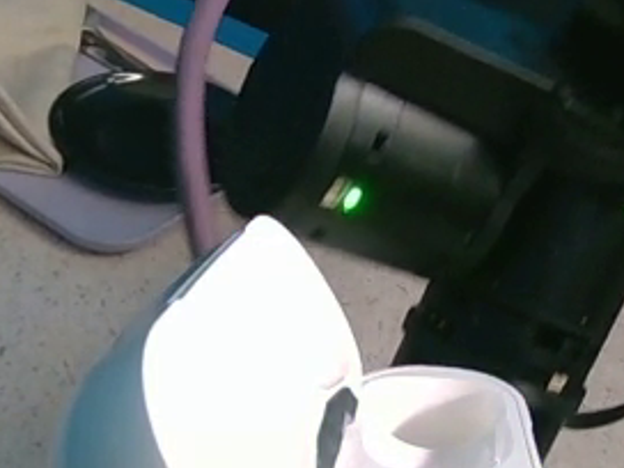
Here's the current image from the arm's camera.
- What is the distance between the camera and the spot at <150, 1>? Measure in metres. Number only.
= 0.902
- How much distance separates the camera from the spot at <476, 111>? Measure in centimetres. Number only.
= 21.0
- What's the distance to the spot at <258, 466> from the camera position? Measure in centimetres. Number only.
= 7.2
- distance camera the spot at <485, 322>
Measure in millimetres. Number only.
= 248
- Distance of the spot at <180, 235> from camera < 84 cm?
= yep
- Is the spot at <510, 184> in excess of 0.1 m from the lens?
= yep
